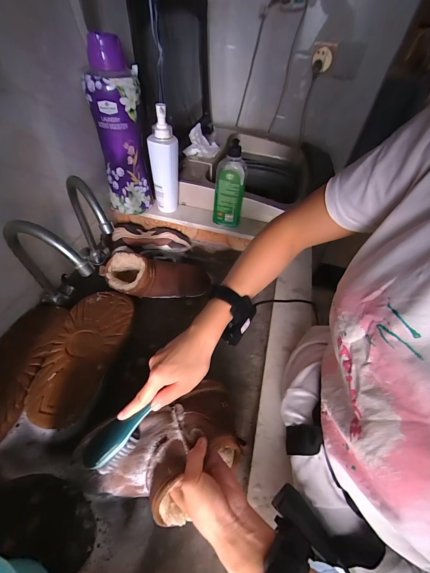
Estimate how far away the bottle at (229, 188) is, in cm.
63.3
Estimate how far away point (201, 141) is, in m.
0.801
